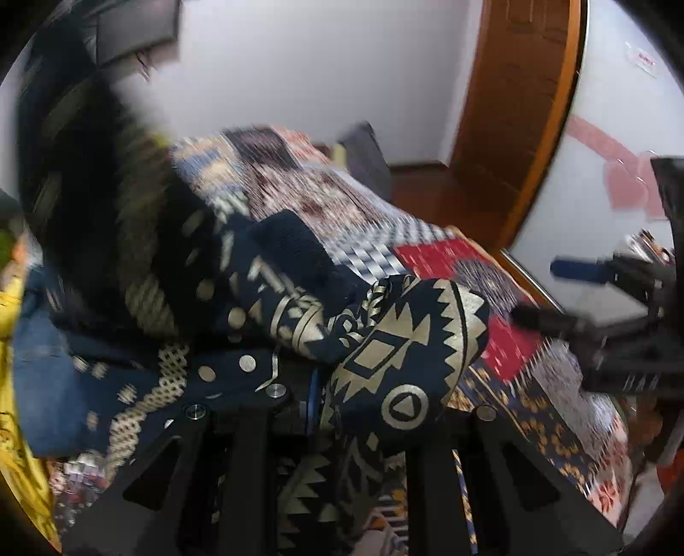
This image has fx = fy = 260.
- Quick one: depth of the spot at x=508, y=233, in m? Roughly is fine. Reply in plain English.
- The spot at x=508, y=233 appears at a camera distance of 1.04 metres.
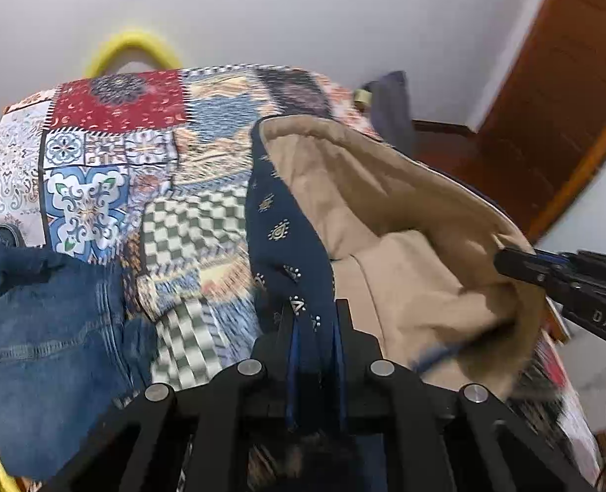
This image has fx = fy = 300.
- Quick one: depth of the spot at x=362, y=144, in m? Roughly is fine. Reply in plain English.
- The spot at x=362, y=144 appears at a camera distance of 0.20 metres.
